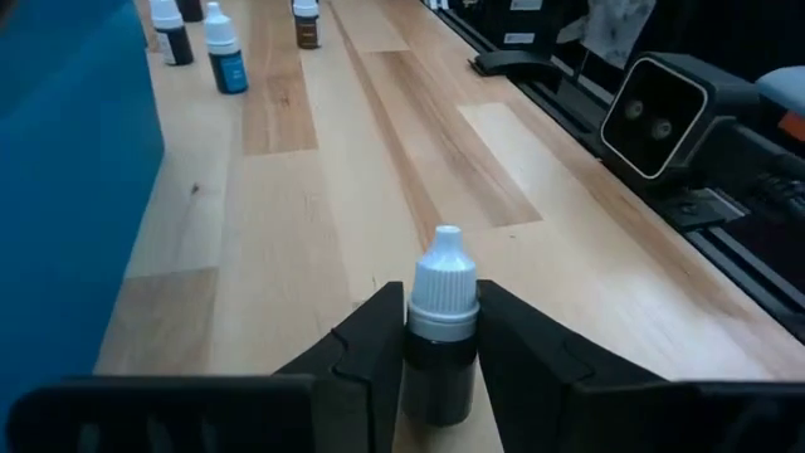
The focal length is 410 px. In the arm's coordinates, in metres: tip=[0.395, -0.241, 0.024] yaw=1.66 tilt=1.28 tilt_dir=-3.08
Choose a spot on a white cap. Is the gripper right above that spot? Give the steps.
White cap: at (443, 272)
Where the gripper would land: (443, 301)
Offset right in the image ≈ -0.003 m
Offset up in the image ≈ -0.007 m (measured parallel to the ground, though from here the point appears above the landing spot)
Image right, in the arm's axes = (cos(yaw), sin(yaw)) = (cos(1.66), sin(1.66)) = (-0.089, 0.996)
Image up, in the arm's axes = (-sin(yaw), cos(yaw)) = (-0.996, -0.089)
Move = offset right × image right + offset up × image up = -0.003 × (-0.089, 0.996) + (-0.007) × (-0.996, -0.089) = (0.007, -0.002) m
New position = tip + move = (0.395, -0.241) + (0.007, -0.002) = (0.402, -0.243) m
Length of the move = √(0.007² + (-0.002)²) = 0.007 m
Lined up (within 0.02 m)? 0.007 < 0.02, so yes
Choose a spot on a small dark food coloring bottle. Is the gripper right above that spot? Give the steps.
Small dark food coloring bottle: at (438, 365)
Where the gripper would land: (443, 301)
Offset right in the image ≈ -0.002 m
Offset up in the image ≈ -0.018 m
Image right, in the arm's axes = (cos(yaw), sin(yaw)) = (cos(1.66), sin(1.66)) = (-0.089, 0.996)
Image up, in the arm's axes = (-sin(yaw), cos(yaw)) = (-0.996, -0.089)
Move = offset right × image right + offset up × image up = -0.002 × (-0.089, 0.996) + (-0.018) × (-0.996, -0.089) = (0.018, 0.000) m
New position = tip + move = (0.395, -0.241) + (0.018, 0.000) = (0.413, -0.241) m
Length of the move = √(0.018² + 0.000²) = 0.018 m
Lined up (within 0.02 m)? 0.018 < 0.02, so yes
